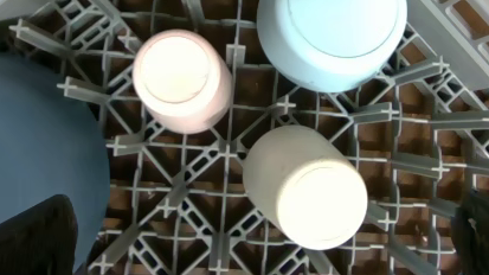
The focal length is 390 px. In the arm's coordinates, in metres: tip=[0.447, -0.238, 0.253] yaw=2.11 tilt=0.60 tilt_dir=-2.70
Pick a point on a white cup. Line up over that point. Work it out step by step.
White cup: at (302, 181)
Where the gripper would land: (241, 174)
Error right in the picture ≈ 0.034 m
Error up in the picture ≈ 0.001 m
Picture right, in the arm's axes = (cos(yaw), sin(yaw)) = (cos(2.11), sin(2.11)) = (-0.513, 0.858)
Picture up, in the arm's axes = (-sin(yaw), cos(yaw)) = (-0.858, -0.513)
Move = error right · picture right + error up · picture up = 0.034 · (-0.513, 0.858) + 0.001 · (-0.858, -0.513) = (-0.018, 0.029) m
New position = tip + move = (0.447, -0.238) + (-0.018, 0.029) = (0.429, -0.209) m
Length of the move = √((-0.018)² + 0.029²) = 0.034 m
Already lined up (within 0.02 m)? 0.034 ≥ 0.02, so no
